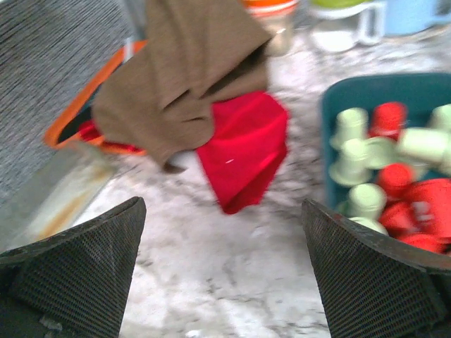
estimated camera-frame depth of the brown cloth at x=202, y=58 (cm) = 33.3
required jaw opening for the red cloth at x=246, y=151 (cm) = 10.7
